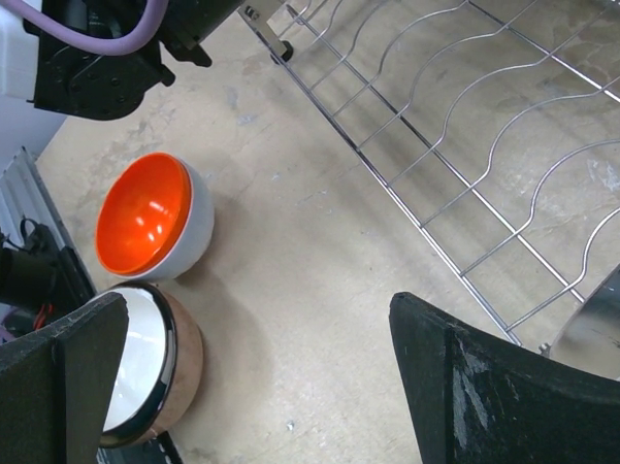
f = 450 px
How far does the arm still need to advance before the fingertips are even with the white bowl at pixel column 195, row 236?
around 162 millimeters

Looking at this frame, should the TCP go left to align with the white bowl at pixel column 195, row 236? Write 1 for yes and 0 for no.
1

